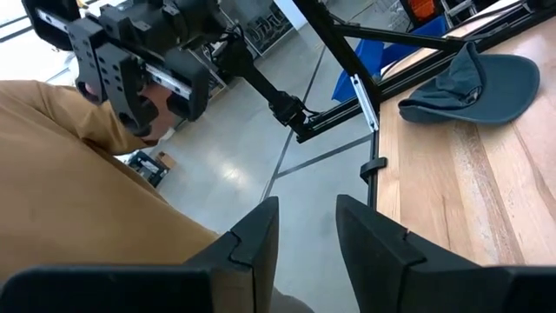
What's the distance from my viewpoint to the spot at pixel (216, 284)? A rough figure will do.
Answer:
4 cm
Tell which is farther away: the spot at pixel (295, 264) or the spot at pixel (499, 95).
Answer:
the spot at pixel (295, 264)
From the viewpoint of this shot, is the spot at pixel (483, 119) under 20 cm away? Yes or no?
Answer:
no
